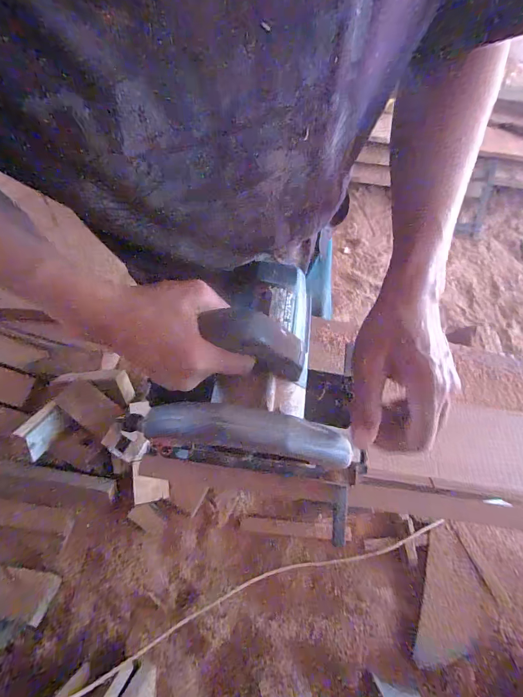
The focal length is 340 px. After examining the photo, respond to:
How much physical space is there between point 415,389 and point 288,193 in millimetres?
186

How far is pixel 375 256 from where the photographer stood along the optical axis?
1.445 metres

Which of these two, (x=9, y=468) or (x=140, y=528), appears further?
(x=140, y=528)

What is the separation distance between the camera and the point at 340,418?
1.318 ft

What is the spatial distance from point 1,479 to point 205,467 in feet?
1.795

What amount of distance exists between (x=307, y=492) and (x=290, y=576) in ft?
0.727

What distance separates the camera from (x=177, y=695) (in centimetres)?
79.5

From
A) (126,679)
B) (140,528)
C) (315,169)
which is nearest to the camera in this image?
(315,169)

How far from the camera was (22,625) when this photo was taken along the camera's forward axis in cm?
81.4

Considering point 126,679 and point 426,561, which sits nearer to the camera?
point 126,679

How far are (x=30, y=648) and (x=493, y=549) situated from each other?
3.936 ft

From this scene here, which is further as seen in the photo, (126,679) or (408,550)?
(408,550)

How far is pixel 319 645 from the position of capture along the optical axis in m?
0.838

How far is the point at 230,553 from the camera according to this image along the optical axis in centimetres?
98.4

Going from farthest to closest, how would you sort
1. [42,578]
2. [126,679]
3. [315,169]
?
[42,578]
[126,679]
[315,169]

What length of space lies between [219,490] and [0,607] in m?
0.579

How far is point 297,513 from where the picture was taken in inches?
39.98

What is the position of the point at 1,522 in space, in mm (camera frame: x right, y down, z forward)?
(-678, 454, 880)

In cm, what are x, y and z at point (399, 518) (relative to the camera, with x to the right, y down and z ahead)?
(39.1, 48.4, 95.8)

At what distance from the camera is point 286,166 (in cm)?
24.4

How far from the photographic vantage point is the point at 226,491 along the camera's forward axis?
1068 mm

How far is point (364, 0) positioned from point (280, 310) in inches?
9.43

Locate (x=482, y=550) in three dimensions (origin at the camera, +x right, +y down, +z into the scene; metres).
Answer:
(0.606, 0.554, 0.926)
